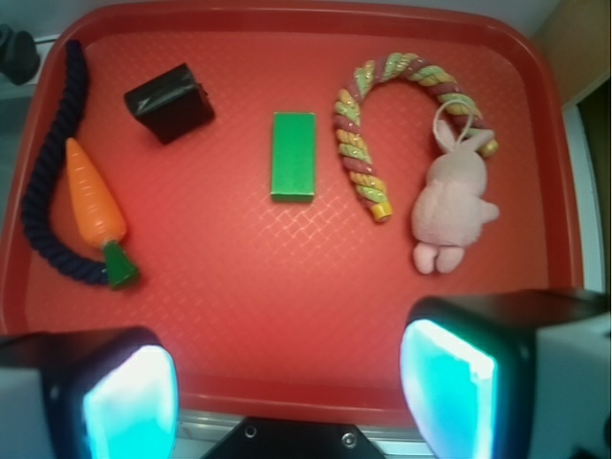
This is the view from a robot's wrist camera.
**Question:** Determine whether the green block at 294,143 is wider than 0.017 metres. True or false?
**Answer:** True

**Question:** Need the green block at 294,143's length. I need it in metres.
**Answer:** It comes to about 0.061 metres.

**Question:** Next, the distance between the red tray at 277,303 and the green block at 294,143. I need it in metres.
**Answer:** About 0.107 metres.

